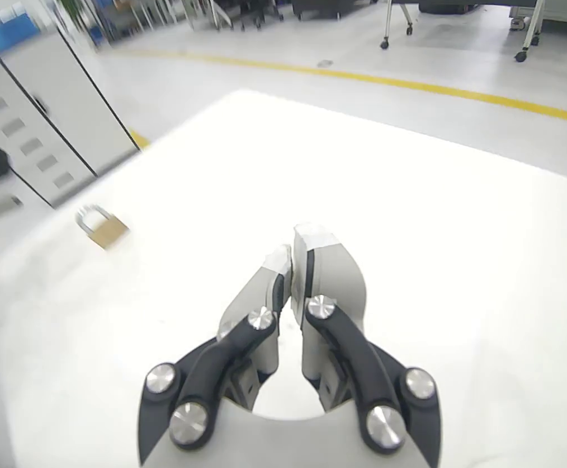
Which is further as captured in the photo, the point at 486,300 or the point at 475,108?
the point at 475,108

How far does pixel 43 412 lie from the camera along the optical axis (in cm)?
25.0

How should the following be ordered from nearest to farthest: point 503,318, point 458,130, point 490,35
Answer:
point 503,318, point 458,130, point 490,35

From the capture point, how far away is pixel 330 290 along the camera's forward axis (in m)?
0.10

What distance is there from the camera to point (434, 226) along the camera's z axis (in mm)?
266

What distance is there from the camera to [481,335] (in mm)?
197

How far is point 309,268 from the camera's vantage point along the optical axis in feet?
0.34

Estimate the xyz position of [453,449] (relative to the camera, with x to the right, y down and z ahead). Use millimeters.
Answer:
(110, 138, 160)

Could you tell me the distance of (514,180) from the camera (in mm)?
278

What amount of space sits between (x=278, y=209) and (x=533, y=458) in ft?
0.99

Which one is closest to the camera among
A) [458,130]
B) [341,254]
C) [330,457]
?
[330,457]

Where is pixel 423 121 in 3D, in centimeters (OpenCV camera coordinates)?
(80.1, -64.1, 154.6)

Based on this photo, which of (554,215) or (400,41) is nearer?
(554,215)

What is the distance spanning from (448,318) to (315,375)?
0.561 feet

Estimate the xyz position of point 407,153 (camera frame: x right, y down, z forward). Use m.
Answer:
(0.157, -0.101, 0.341)

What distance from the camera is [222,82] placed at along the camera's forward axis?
2.74 m

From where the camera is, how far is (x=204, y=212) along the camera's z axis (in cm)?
37.6

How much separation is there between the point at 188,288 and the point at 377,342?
0.20 meters

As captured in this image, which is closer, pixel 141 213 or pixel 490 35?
pixel 141 213

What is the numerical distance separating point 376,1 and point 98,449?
4.57m

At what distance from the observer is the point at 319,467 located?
0.160 ft

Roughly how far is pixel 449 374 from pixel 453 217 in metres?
0.15

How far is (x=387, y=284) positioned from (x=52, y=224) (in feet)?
1.89
